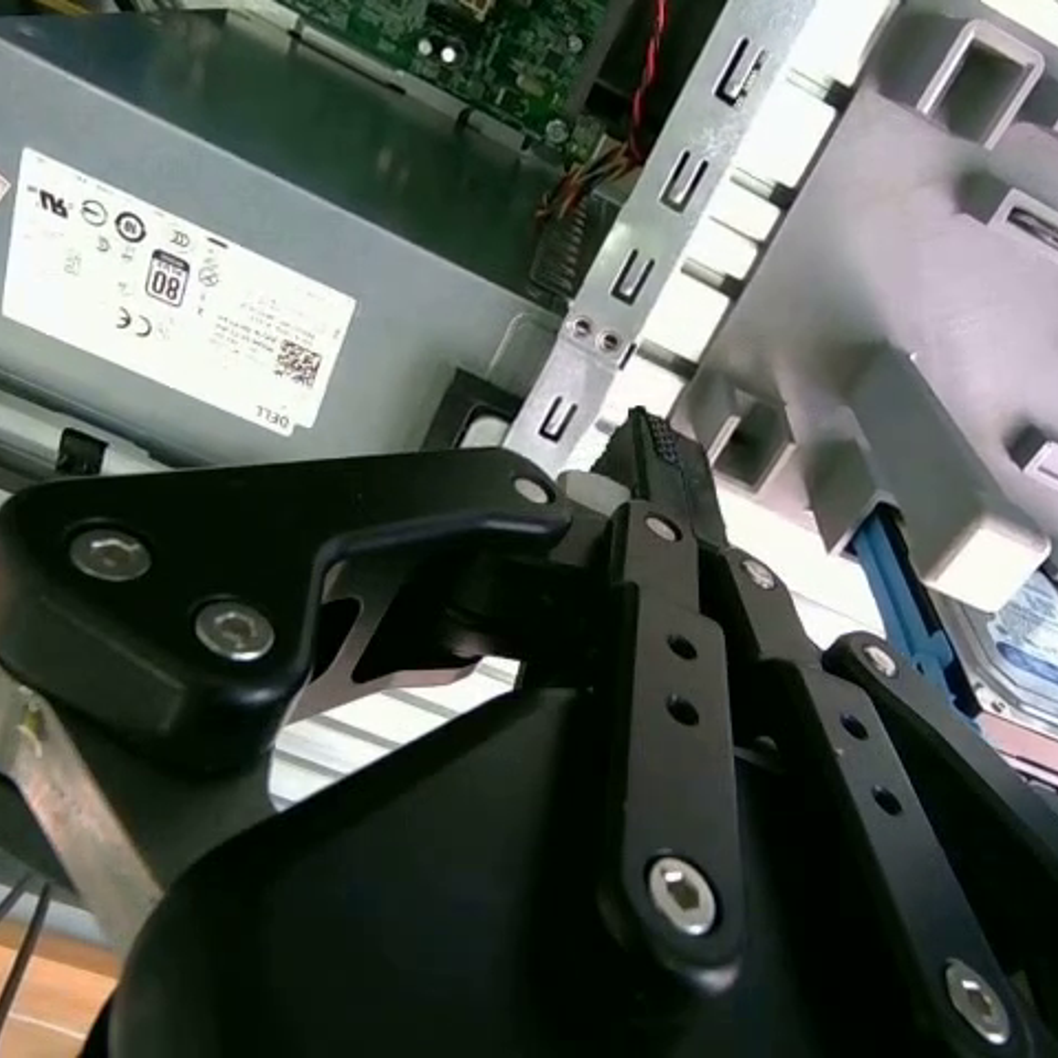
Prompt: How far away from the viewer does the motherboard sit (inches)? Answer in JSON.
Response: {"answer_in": 11.8}

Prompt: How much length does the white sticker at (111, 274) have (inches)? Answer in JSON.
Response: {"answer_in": 3.0}

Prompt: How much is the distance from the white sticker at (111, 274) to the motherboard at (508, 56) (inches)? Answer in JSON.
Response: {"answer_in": 6.5}

